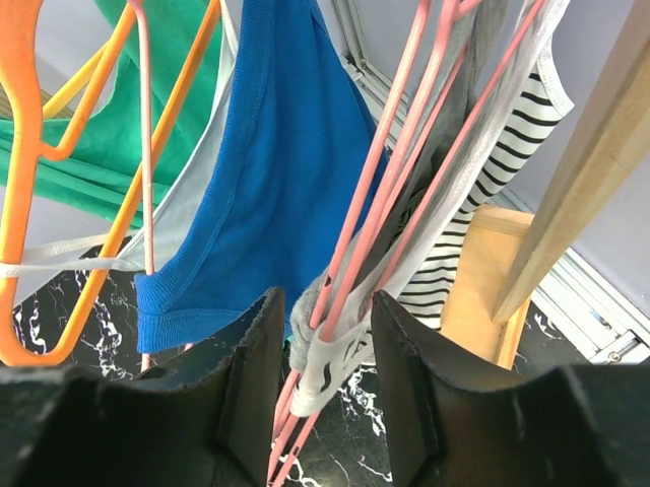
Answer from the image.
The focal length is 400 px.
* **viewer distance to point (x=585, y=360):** 19 in
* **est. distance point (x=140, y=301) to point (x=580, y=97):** 16 in
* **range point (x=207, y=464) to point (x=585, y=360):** 21 in
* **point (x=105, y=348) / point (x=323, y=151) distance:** 23 in
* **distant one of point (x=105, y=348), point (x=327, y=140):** point (x=105, y=348)
